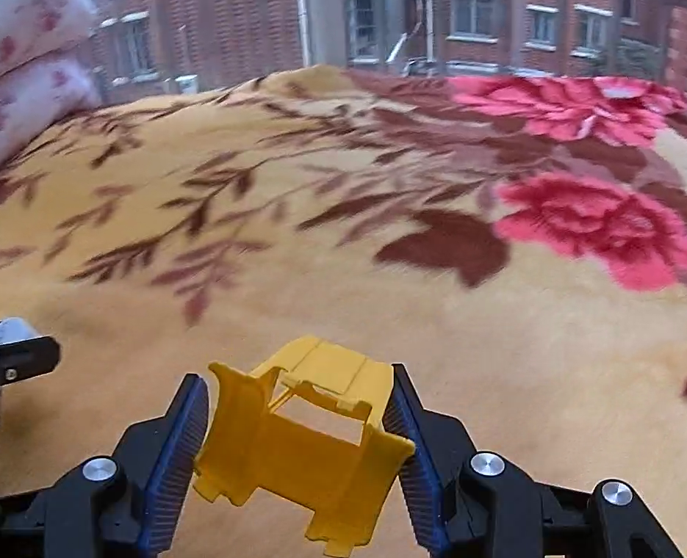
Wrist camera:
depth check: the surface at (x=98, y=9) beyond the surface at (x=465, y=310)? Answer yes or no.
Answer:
Yes
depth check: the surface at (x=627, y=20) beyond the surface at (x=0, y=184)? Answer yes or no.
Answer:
Yes
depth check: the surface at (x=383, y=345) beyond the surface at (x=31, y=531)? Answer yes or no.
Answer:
Yes
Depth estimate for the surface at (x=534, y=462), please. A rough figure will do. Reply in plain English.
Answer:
173 mm, roughly.
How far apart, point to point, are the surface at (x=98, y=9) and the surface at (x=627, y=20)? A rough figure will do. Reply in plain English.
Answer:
1060 mm
